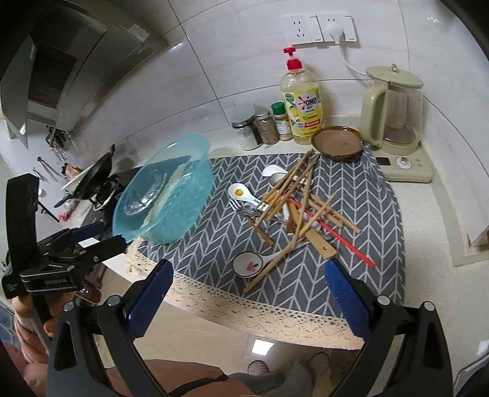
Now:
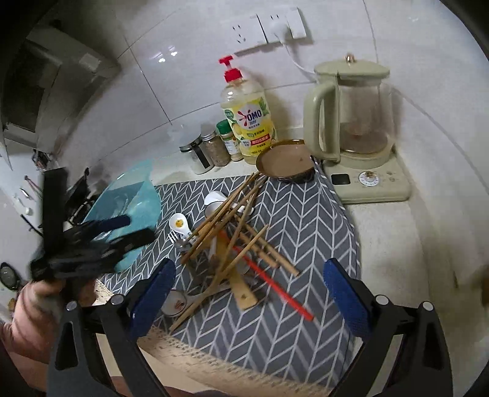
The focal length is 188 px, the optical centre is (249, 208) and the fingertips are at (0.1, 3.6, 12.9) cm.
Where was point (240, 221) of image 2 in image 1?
[304, 190]
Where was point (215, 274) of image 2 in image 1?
[295, 233]
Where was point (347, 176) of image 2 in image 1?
[387, 159]
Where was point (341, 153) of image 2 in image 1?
[383, 140]
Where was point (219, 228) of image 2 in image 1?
[287, 196]
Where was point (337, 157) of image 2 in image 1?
[380, 143]
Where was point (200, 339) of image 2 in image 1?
[278, 295]
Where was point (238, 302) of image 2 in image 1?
[319, 254]
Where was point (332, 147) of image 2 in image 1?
[377, 135]
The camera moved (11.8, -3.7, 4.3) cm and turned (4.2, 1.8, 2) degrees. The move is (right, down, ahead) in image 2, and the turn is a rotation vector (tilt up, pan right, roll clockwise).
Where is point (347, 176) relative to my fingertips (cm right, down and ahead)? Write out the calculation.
In image 1: (387, 159)
Lens distortion: too large to triangulate
Depth by eye ≈ 29.3 cm
Right of the camera ≈ 17.2 cm
Down from the camera ≈ -5.7 cm
From the fingertips = (right, down, depth) − fingertips = (17.2, -5.7, 29.3) − (0.1, 3.6, 12.9) = (17.1, -9.3, 16.4) cm
Between the fingers? no
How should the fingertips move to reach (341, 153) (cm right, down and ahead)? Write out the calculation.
In image 1: (383, 140)
Lens distortion: too large to triangulate
Depth by eye ≈ 29.6 cm
Right of the camera ≈ 16.3 cm
Down from the camera ≈ -9.9 cm
From the fingertips = (right, down, depth) − fingertips = (16.3, -9.9, 29.6) − (0.1, 3.6, 12.9) = (16.2, -13.5, 16.7) cm
Between the fingers? no
